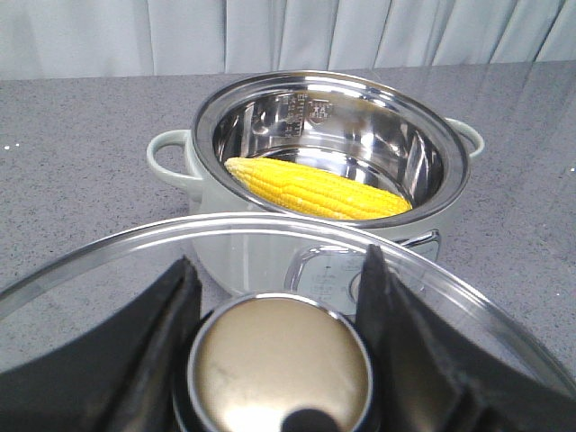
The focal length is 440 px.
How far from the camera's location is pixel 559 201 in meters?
0.570

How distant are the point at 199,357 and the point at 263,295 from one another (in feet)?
0.069

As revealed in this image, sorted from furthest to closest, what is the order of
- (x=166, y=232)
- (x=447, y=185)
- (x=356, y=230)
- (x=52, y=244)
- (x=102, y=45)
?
(x=102, y=45)
(x=52, y=244)
(x=447, y=185)
(x=356, y=230)
(x=166, y=232)

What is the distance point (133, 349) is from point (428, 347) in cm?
5.3

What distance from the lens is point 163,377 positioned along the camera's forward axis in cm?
8.8

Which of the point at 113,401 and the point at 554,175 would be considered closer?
the point at 113,401

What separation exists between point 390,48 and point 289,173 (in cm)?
52.2

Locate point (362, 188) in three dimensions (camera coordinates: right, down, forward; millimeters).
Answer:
(65, -7, 393)

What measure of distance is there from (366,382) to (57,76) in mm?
732

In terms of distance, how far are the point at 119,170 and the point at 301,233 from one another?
387 millimetres

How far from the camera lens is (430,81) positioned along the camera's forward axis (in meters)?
0.816

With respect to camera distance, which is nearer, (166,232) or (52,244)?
(166,232)

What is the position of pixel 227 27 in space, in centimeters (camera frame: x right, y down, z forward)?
(-9.7, -26.5, 69.6)

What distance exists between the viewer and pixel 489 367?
75mm

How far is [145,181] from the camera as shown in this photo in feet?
1.703

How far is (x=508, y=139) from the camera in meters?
0.681

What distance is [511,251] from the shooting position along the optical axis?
0.488 meters

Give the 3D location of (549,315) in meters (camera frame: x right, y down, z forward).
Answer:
(0.249, 0.114, 0.426)

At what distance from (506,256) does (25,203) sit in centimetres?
51.7

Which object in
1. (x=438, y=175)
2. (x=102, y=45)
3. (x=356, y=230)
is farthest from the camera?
(x=102, y=45)

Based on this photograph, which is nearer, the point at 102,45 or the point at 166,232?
the point at 166,232

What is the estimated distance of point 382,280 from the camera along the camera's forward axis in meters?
0.112

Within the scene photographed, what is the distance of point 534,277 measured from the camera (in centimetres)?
46.1
